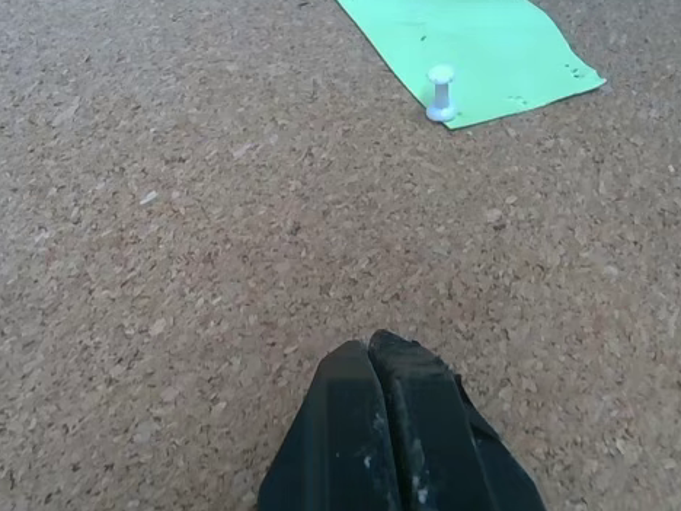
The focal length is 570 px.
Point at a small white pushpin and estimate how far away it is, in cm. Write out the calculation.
Position in the image: (443, 109)
Edge pixels: (441, 64), (441, 121)
Apparent size = 121 - 64 = 57 px
Real size ≈ 1.4 cm
Distance from the camera = focal length * real size / apparent size = 570 * 1.4 / 57 = 14.0 cm
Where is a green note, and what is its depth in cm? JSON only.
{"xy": [456, 15], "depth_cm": 17.6}
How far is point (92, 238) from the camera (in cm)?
12.5
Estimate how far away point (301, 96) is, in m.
0.153
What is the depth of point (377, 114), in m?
0.148
